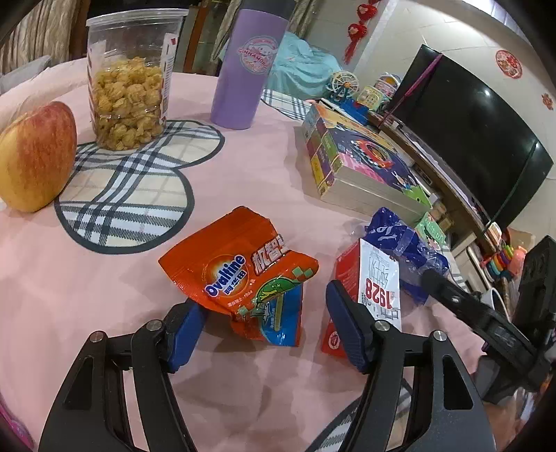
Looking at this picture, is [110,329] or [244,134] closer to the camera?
[110,329]

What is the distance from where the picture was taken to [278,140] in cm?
27.5

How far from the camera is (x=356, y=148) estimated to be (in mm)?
237

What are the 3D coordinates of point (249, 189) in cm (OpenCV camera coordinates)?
(-1.6, -3.6, 19.0)

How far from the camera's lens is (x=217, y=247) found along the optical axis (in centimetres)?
9.7

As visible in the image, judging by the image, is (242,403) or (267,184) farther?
(267,184)

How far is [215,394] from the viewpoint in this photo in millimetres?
85

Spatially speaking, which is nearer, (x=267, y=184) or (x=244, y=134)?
(x=267, y=184)

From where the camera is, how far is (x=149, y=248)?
122 millimetres

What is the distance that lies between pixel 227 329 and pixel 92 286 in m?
0.087

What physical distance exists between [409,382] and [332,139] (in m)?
0.259

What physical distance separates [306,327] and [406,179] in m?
0.255

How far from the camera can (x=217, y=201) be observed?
0.553ft

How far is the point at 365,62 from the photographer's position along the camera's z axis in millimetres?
1330

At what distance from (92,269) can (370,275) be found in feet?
0.600

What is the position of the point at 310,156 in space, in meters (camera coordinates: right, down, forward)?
(0.057, -0.096, 0.271)

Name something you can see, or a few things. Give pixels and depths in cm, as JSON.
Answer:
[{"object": "pink tabletop", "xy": [104, 296], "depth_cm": 9.3}, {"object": "crinkled orange foil wrapper", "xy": [243, 268], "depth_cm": 9.8}]

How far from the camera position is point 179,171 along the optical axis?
0.175 meters
